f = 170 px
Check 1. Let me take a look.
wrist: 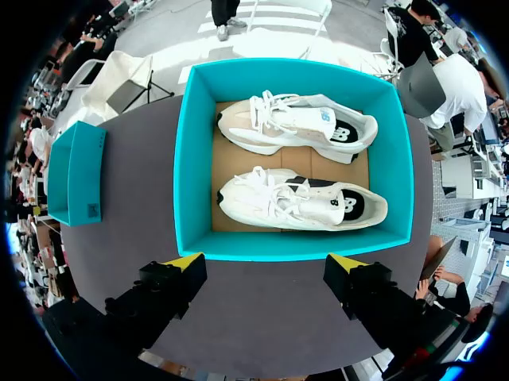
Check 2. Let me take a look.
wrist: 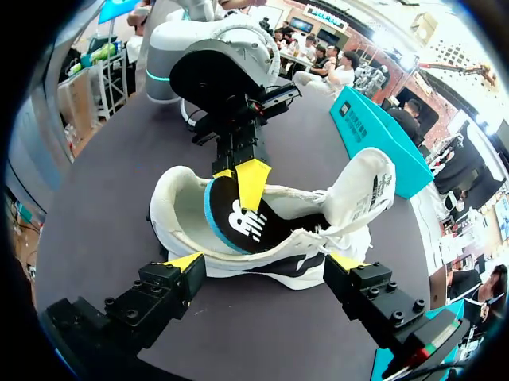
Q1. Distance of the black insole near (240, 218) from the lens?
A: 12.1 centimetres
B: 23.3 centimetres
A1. A

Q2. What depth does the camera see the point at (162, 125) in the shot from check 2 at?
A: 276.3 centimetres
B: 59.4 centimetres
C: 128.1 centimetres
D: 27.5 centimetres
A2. D

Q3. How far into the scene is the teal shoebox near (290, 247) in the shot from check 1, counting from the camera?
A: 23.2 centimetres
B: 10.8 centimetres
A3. A

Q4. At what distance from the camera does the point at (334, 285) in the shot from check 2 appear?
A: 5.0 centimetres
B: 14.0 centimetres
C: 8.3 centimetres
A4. C

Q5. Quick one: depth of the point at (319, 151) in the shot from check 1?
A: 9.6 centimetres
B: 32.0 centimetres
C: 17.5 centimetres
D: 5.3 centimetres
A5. B

